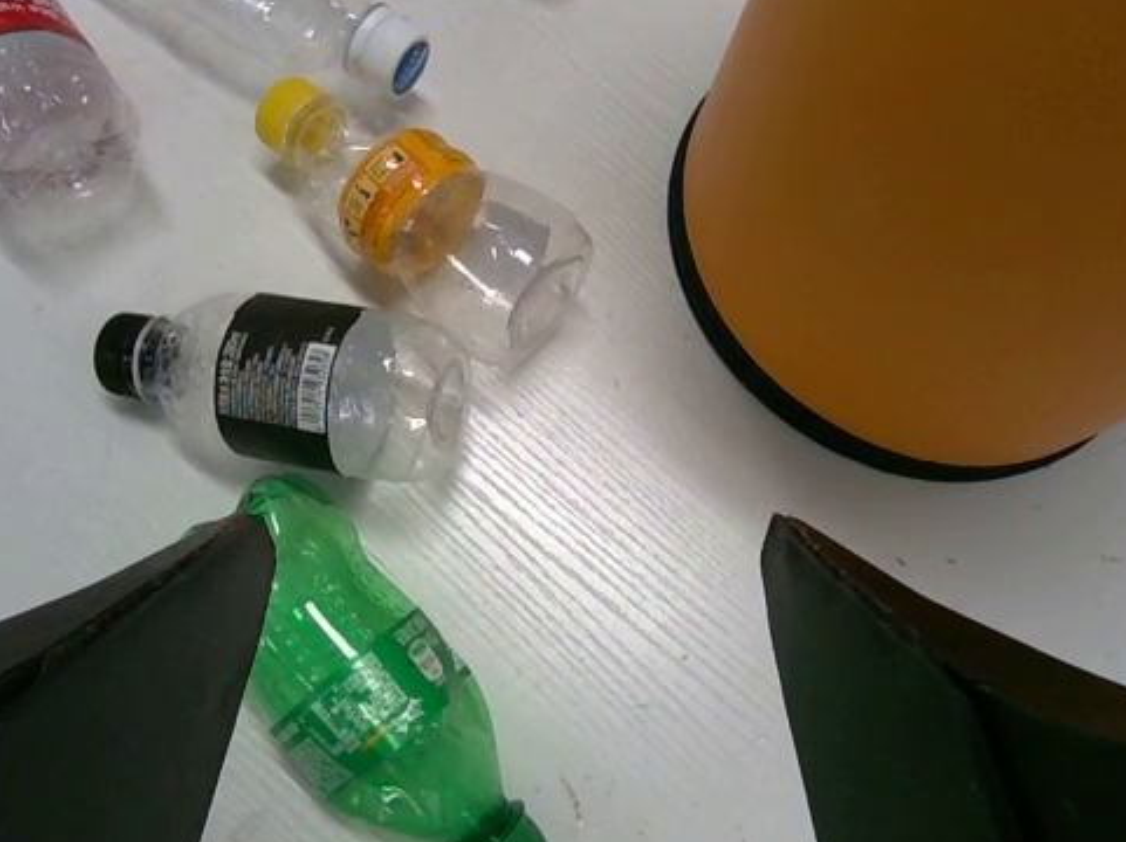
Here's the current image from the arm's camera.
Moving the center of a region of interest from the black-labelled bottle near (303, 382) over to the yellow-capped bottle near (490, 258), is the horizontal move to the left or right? right
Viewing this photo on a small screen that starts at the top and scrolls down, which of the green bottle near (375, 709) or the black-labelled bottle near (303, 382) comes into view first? the black-labelled bottle
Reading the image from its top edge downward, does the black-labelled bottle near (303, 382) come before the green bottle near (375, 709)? yes
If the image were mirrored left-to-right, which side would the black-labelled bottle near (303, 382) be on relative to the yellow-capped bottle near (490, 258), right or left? right
